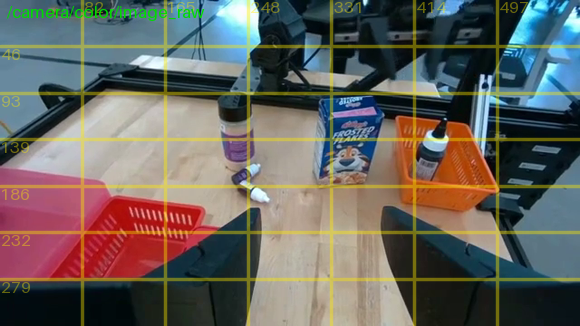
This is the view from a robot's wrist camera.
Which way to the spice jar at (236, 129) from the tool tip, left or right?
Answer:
left
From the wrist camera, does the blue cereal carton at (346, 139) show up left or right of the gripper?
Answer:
right
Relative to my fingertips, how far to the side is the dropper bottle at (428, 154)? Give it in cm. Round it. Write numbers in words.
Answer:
right by sixteen centimetres
